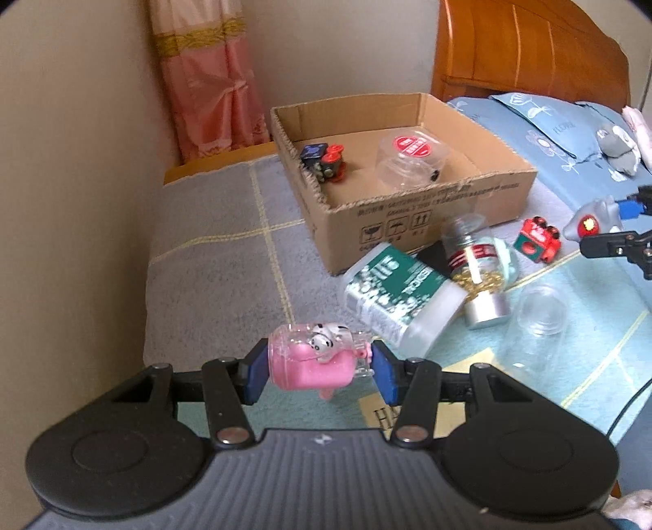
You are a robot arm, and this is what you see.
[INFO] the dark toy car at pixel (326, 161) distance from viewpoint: 0.312 m.
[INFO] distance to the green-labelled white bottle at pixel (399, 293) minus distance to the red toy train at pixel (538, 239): -0.055 m.
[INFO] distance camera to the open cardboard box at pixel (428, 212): 0.250 m.
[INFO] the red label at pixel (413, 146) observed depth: 0.311 m.
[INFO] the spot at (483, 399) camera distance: 0.069 m.
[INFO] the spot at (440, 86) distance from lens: 0.909 m.
